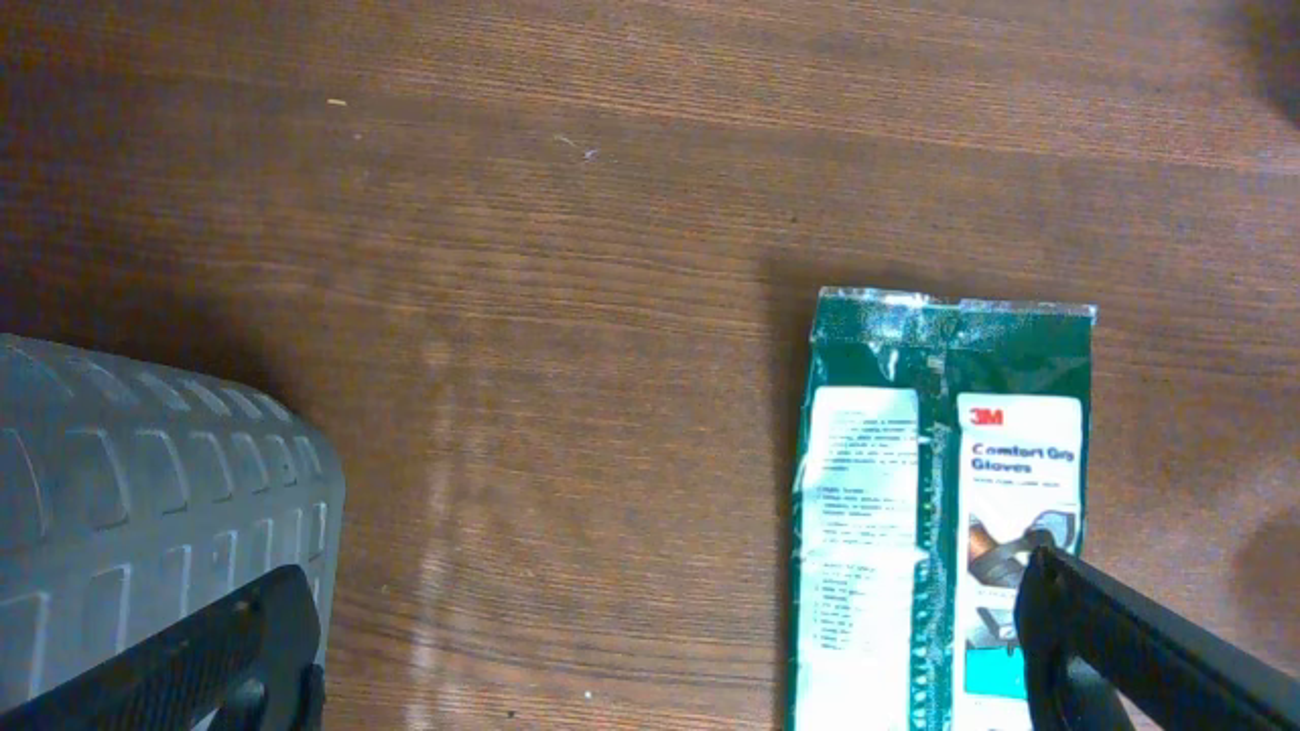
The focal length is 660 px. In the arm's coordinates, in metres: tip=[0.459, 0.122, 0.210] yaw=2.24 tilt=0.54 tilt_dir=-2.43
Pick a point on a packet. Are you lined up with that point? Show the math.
Packet: pixel (941, 470)
Where the gripper would land: (658, 479)
Offset right in the picture ≈ 0.128 m
Offset up in the picture ≈ 0.007 m
Picture right, in the arm's axes = (cos(yaw), sin(yaw)) = (cos(2.24), sin(2.24)) = (-0.620, 0.784)
Picture up, in the arm's axes = (-sin(yaw), cos(yaw)) = (-0.784, -0.620)
Move = offset right * picture right + offset up * picture up = 0.128 * (-0.620, 0.784) + 0.007 * (-0.784, -0.620) = (-0.085, 0.096) m
Goal = tip + move = (0.459, 0.122) + (-0.085, 0.096) = (0.374, 0.218) m
Length of the move = sqrt((-0.085)^2 + 0.096^2) = 0.128 m
Lined up (within 0.02 m)? 0.128 >= 0.02, so no
